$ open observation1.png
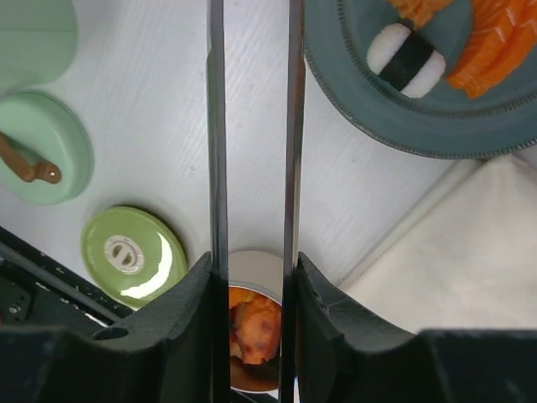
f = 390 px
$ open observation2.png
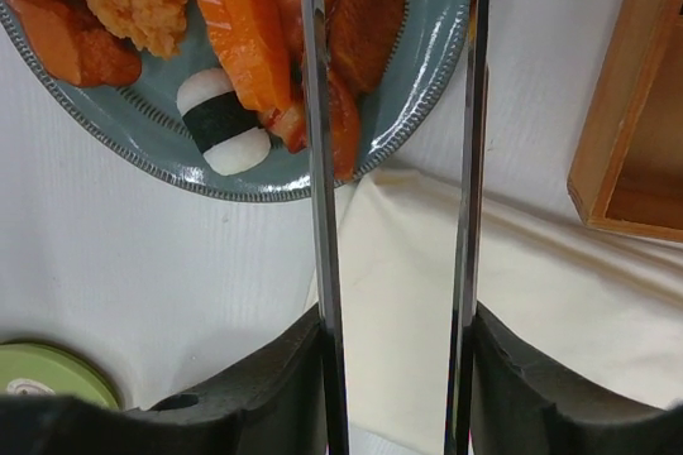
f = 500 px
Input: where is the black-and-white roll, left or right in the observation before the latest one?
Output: right
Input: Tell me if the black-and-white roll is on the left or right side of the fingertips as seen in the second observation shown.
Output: left
